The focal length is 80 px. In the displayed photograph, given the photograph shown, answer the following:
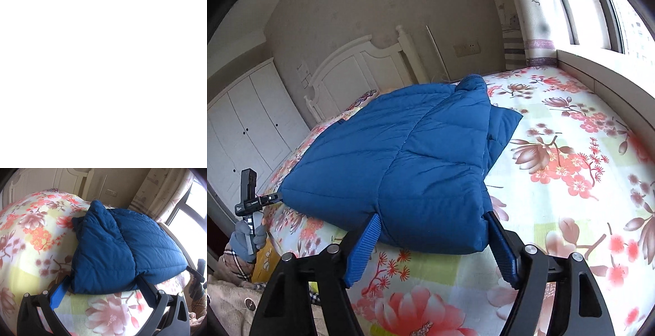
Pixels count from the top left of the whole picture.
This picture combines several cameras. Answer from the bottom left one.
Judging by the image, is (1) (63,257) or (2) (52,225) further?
(2) (52,225)

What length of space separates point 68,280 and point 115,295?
81 mm

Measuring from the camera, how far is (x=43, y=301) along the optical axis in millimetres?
49

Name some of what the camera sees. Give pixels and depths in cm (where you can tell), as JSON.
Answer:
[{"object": "curtain", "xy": [161, 193]}, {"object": "blue padded jacket", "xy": [116, 248], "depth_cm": 11.8}, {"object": "window", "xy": [191, 210]}, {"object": "floral bed sheet", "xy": [32, 230]}]

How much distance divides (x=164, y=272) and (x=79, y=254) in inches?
6.64

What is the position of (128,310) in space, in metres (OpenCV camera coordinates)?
(0.044, 0.101, 0.108)

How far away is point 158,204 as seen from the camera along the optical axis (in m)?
0.572

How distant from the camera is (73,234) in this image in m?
0.190

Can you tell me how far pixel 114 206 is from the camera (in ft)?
3.617

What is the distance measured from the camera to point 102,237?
12.4cm

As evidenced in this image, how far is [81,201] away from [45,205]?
10.78 inches

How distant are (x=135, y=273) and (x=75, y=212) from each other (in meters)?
0.292

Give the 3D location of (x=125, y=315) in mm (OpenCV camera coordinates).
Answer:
(38, 106, 101)

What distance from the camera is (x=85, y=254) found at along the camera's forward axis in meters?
0.104

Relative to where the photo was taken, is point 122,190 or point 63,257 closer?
point 63,257

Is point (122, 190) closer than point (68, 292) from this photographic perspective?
No

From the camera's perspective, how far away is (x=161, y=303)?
0.047 m

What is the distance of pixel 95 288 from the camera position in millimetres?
95
